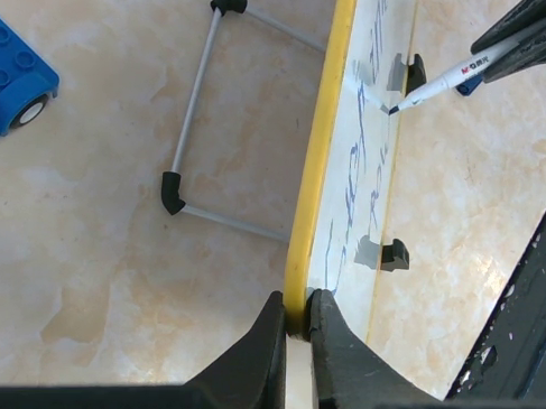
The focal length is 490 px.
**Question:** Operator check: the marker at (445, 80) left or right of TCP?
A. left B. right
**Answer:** B

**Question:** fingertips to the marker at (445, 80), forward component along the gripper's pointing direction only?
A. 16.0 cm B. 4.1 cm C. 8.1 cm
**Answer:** A

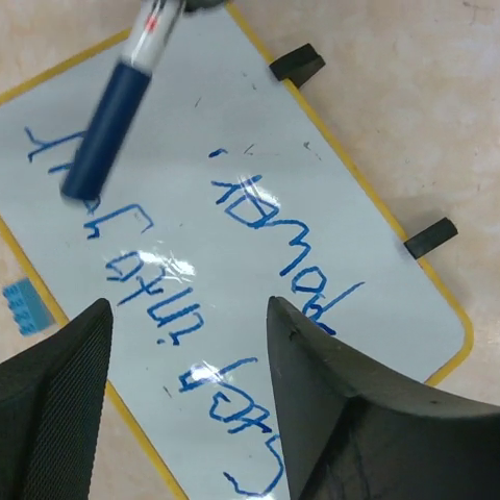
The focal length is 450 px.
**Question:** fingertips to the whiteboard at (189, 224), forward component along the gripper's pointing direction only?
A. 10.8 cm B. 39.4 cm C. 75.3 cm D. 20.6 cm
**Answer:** A

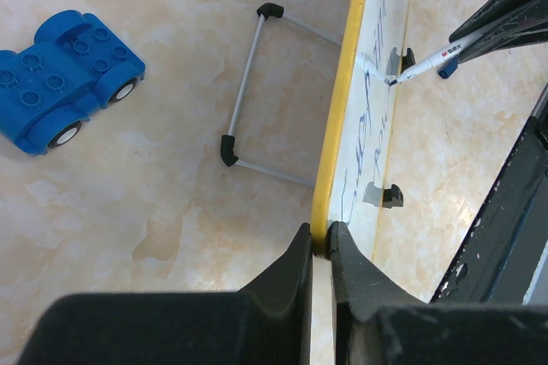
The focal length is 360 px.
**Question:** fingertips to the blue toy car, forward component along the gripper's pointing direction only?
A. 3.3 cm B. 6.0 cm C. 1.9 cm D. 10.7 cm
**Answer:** D

